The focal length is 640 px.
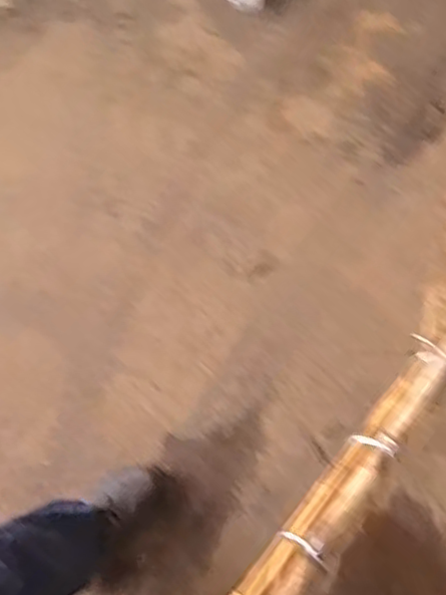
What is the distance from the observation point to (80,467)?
1.15 meters

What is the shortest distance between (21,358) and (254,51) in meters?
0.82

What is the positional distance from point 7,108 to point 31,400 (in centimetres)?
58.3

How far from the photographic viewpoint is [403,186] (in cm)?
130.0

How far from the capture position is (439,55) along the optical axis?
139.2cm

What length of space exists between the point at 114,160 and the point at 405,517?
865 millimetres

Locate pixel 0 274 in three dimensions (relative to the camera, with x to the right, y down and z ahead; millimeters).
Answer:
(-430, -45, 1262)

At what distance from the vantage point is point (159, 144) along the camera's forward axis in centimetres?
132.4

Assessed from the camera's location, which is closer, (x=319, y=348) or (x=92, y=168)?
(x=319, y=348)

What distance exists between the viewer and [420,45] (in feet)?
4.55

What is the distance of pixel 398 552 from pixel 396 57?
1.00 meters

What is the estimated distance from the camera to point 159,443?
3.794 feet

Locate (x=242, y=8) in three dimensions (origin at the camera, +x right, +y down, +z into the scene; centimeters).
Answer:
(4.3, -65.2, 144.5)

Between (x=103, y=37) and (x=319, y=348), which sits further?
(x=103, y=37)

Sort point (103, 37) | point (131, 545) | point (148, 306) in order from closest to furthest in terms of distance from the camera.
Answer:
point (131, 545) < point (148, 306) < point (103, 37)

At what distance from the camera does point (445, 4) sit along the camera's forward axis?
4.698 feet

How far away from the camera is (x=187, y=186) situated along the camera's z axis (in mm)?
1309

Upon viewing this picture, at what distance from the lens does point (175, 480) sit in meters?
1.13

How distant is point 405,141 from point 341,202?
203 mm

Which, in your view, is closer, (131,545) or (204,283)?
(131,545)

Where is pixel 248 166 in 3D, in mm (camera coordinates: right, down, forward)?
(52, -272, 1326)

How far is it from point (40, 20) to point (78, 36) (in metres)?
0.14

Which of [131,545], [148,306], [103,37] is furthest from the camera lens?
[103,37]
